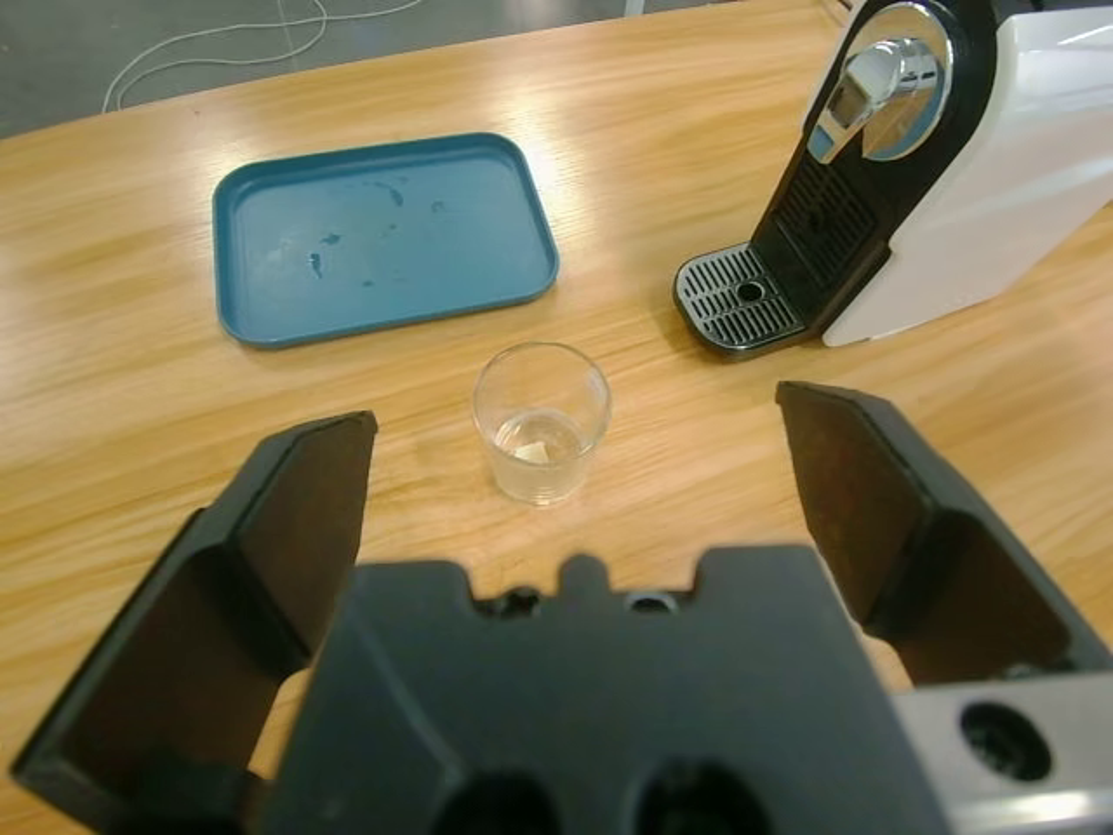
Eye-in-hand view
[request] Compare the depth of the blue tray at (379, 233) and the machine at (976, 155); which is closer to the camera?
[reply] The machine
[request] Let me know the length of the blue tray at (379, 233). Report lengths in centimeters.
[reply] 24.4 centimeters
[request] What's the range from the camera to the drip grate at (752, 294)? Report lengths in centimeters.
[reply] 37.6 centimeters
